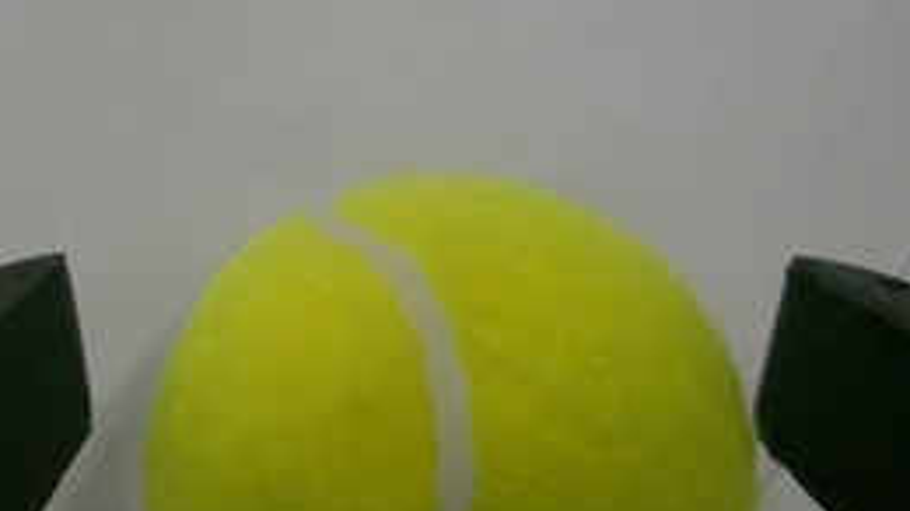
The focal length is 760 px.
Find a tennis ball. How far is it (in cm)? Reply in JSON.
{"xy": [449, 460], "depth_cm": 5.6}
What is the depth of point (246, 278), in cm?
6.9
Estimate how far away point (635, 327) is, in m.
0.063
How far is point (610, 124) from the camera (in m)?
0.134
